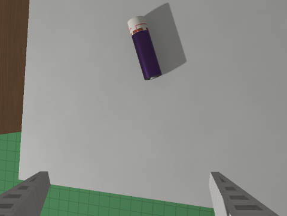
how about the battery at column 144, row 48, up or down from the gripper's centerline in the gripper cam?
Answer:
Up, in the image.
